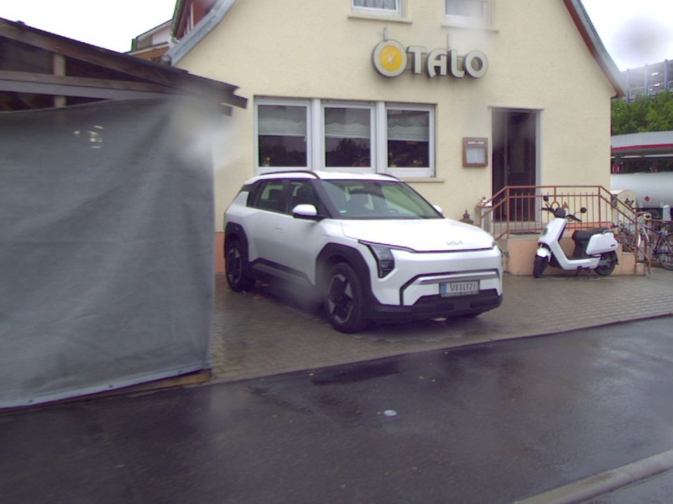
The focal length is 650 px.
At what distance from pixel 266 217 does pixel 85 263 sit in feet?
12.5

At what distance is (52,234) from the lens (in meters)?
4.16

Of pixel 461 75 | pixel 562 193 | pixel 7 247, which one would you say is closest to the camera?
pixel 7 247

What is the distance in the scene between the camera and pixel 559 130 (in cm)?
1229

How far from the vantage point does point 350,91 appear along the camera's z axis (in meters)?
10.9

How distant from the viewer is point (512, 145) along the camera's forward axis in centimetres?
1328

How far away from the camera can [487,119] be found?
11742mm

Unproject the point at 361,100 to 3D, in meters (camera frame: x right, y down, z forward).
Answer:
(0.45, -2.52, 11.06)

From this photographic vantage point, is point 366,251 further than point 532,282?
No

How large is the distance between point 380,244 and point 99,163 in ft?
8.97

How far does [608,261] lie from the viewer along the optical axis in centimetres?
1071

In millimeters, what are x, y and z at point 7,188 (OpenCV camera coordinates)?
(-2004, -380, 4031)

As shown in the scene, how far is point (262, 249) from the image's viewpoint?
26.3ft

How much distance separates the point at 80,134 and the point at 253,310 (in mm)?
3464

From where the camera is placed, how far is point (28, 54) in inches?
185

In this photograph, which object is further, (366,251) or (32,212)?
(366,251)

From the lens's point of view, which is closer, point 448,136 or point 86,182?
point 86,182

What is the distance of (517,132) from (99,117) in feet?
34.6

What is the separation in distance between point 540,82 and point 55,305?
10248 mm

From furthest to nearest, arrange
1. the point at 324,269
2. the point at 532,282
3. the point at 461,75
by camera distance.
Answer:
the point at 461,75, the point at 532,282, the point at 324,269

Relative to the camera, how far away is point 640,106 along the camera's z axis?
187 feet

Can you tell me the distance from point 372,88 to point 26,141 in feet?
25.2

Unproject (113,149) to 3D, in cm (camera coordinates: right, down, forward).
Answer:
(-146, -66, 430)
